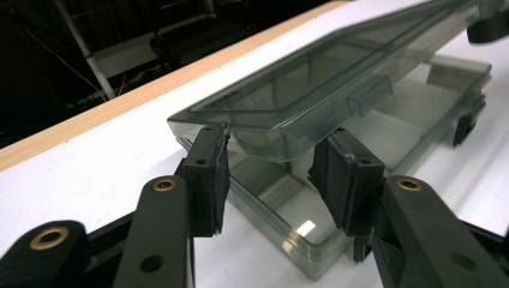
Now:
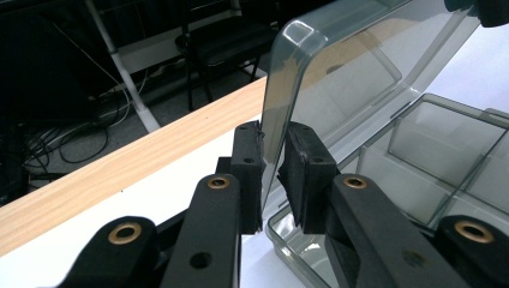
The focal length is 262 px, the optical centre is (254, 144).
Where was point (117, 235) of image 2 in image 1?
on the gripper
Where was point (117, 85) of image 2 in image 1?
[96, 92]
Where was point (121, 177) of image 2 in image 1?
[73, 137]
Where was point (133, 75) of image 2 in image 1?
[111, 79]
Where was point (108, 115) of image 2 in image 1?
hidden
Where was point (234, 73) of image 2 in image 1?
hidden
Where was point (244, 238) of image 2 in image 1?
[171, 162]
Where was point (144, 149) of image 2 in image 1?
[97, 115]
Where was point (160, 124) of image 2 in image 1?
hidden
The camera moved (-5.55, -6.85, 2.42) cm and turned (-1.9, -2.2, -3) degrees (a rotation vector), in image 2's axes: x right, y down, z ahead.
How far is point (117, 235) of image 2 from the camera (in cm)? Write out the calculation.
In image 1: it moves with the camera, so can't triangulate
Depth ≈ 5.9 cm
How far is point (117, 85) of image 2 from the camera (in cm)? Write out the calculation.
In image 1: (96, 92)
Lens distortion: small
Corrected for the turn = (96, 92) rotated by (1.9, 2.2, 3) degrees = (111, 76)
Shift in y = 76 - 85 = -9 px, too small to triangulate
Depth ≈ 167.0 cm
